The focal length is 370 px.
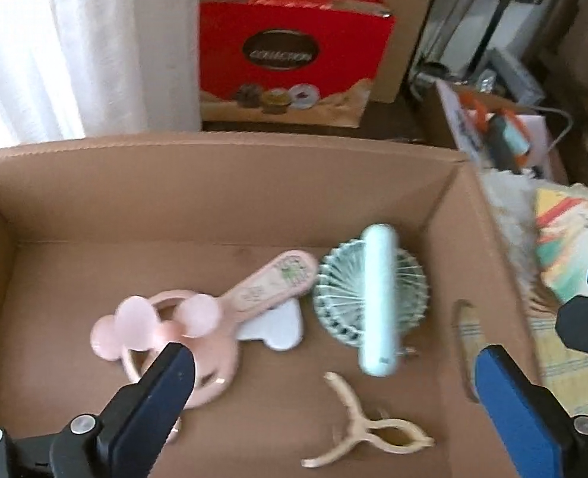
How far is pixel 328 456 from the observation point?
0.207 metres

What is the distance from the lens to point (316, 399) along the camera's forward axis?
0.235m

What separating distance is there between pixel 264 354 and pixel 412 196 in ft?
0.497

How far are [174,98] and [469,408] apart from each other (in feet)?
1.371

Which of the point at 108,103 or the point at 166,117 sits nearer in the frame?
the point at 108,103

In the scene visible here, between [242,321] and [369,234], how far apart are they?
0.347ft

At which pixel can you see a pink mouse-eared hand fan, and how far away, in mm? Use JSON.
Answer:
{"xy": [195, 332], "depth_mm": 217}

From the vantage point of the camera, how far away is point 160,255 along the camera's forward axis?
28.5 centimetres

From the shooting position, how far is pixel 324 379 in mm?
243

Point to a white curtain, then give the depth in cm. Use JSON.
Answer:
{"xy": [69, 11], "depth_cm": 15.4}

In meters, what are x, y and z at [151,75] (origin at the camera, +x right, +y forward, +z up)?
(-0.141, 0.311, 0.157)

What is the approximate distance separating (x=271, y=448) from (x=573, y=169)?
0.850 metres

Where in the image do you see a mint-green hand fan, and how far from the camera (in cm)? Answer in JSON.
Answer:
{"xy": [375, 299], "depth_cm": 22.7}

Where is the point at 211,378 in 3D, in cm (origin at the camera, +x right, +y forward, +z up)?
(-5.6, 22.6, -9.1)

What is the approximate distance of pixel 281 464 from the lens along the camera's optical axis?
0.209m

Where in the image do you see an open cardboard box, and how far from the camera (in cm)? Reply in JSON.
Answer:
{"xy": [217, 184], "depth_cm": 23.4}

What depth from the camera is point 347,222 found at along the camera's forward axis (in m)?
0.269

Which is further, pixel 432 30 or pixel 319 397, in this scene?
pixel 432 30

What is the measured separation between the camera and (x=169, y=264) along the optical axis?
281mm

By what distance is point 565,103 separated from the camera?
707 mm

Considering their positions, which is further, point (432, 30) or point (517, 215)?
point (432, 30)
